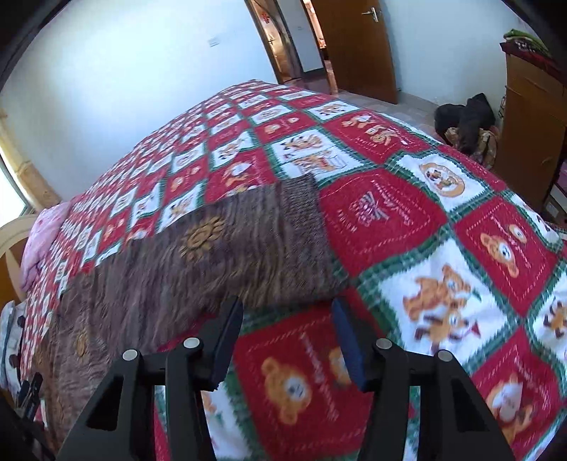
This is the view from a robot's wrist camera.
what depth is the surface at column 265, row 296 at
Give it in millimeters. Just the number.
145

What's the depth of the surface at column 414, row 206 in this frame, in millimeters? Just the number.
147

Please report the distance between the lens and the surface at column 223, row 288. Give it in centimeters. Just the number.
15.9

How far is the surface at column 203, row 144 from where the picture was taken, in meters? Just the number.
0.402

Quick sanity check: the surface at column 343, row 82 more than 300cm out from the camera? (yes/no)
No.

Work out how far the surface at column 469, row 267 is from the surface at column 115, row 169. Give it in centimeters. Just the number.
122.8

